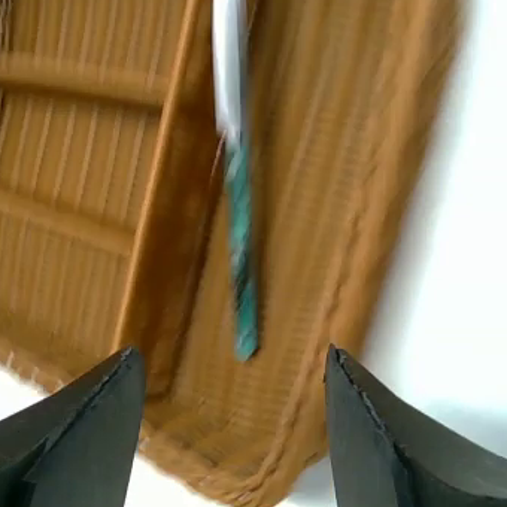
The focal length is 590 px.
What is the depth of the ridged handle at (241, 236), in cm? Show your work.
True span ~ 11.6 cm
Opposite edges: (235, 143), (249, 359)
Span in the image = sqrt((249 - 235)**2 + (359 - 143)**2) = 216 px
Distance = focal length * true span / span in the image = 590 * 11.6 / 216 = 31.7 cm
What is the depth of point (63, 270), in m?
0.43
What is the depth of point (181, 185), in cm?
32.1
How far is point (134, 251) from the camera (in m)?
0.31
